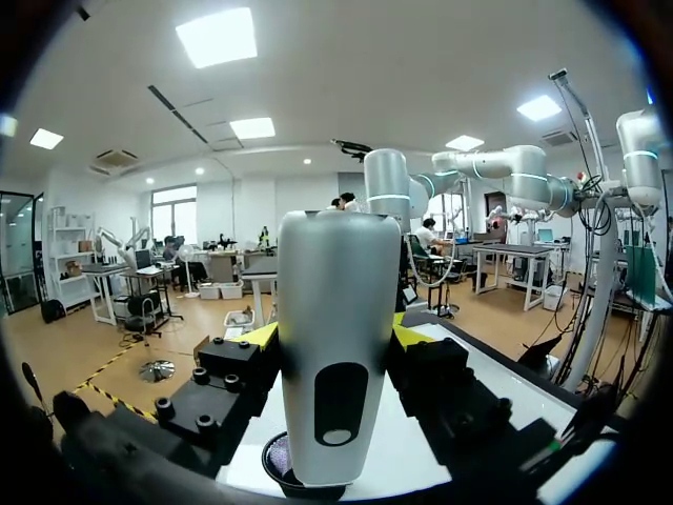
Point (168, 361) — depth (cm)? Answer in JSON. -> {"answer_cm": 138.3}
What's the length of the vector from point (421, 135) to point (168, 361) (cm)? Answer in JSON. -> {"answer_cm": 460.8}
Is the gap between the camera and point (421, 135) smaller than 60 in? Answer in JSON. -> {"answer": false}
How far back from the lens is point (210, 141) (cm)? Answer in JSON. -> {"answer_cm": 289.1}
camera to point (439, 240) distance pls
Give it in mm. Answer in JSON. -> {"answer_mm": 4054}
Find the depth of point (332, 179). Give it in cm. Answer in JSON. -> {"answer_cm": 521.8}
